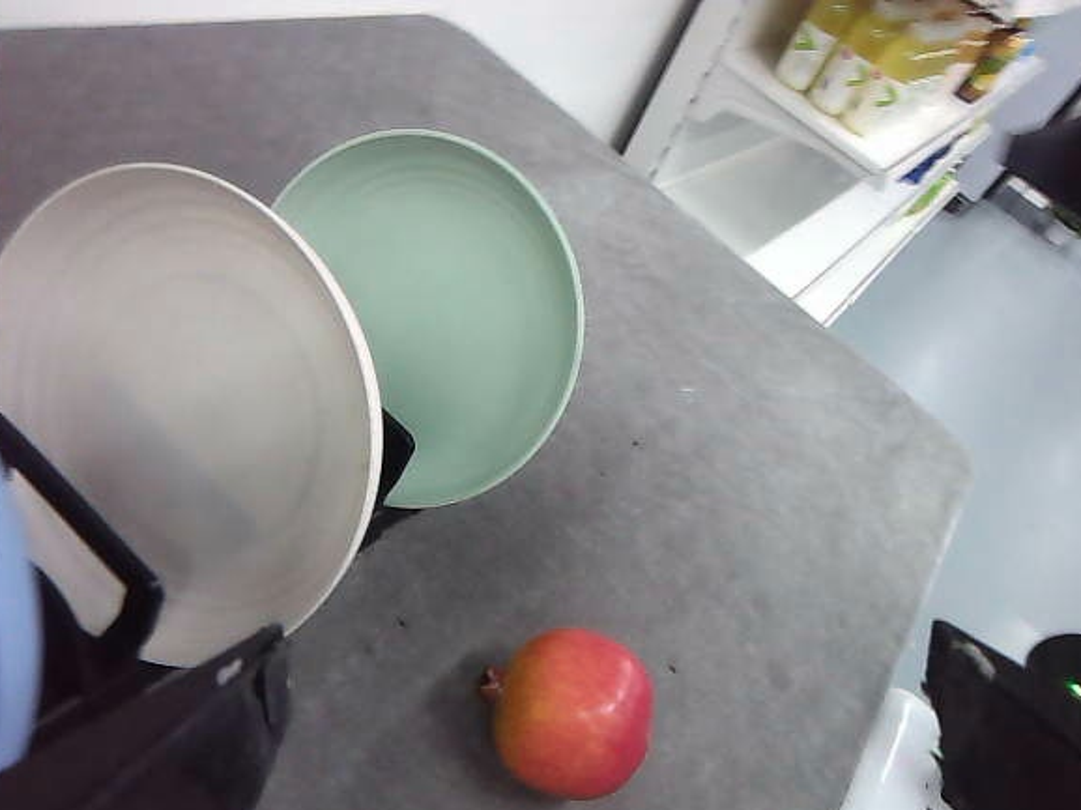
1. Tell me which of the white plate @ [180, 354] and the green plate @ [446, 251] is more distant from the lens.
The green plate
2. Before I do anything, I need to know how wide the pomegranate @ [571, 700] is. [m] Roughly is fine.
0.08 m
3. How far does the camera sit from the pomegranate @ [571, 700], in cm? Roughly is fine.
40 cm
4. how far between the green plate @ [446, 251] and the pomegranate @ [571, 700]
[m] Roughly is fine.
0.25 m
